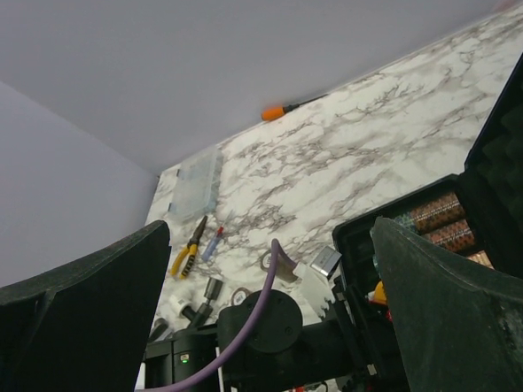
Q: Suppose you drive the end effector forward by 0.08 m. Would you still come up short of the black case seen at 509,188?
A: yes
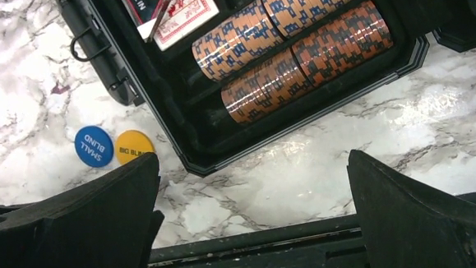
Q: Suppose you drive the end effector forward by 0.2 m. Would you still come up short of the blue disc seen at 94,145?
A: no
